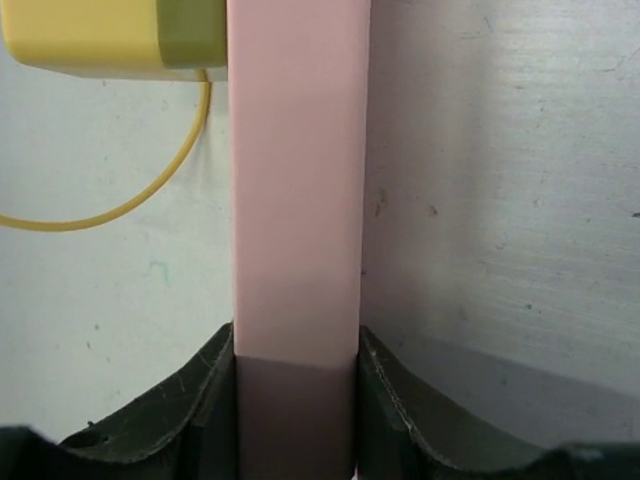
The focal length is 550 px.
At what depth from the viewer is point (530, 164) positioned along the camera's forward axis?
0.381 ft

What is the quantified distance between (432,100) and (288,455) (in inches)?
3.40

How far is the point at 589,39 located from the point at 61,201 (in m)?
0.227

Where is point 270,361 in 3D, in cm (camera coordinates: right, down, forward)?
(-1.0, 2.5, 11.3)

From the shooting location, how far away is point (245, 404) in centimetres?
11.5

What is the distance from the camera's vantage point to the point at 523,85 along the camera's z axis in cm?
11.5

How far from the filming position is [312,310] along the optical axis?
0.366ft

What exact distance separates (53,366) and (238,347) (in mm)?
221

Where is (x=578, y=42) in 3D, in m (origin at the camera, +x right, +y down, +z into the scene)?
(0.049, -0.038, 0.108)

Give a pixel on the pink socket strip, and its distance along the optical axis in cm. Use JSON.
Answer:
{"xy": [301, 139], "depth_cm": 10.5}

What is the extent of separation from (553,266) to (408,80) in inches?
2.12

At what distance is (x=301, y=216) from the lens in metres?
0.108

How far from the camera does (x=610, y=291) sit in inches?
4.30

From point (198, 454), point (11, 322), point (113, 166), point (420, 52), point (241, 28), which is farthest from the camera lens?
point (11, 322)

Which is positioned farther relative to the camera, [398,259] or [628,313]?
[398,259]

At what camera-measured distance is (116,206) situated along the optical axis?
0.223 metres

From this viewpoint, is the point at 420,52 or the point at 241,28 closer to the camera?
the point at 241,28

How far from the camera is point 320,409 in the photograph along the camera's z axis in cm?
11.6
